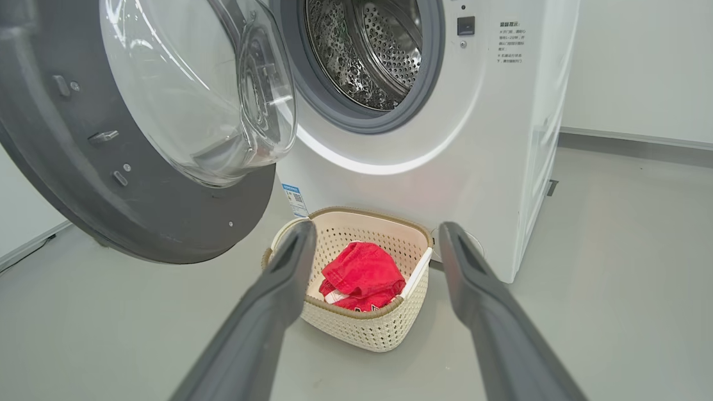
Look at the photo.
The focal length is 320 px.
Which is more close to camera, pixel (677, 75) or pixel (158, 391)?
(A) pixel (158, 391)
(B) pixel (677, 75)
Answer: (A)
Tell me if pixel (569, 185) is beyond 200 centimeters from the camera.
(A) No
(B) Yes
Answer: (A)
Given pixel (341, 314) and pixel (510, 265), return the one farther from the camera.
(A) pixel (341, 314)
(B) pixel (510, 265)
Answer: (B)
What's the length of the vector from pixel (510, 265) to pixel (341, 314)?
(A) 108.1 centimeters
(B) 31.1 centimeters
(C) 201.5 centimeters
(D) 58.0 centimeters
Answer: (B)
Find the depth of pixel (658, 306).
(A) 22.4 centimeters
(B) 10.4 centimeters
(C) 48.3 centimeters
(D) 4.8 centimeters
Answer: (C)
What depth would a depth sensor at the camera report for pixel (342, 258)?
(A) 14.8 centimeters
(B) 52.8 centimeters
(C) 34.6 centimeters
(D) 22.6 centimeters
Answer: (B)
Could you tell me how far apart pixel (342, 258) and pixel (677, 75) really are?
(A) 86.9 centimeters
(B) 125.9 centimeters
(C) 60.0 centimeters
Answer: (A)
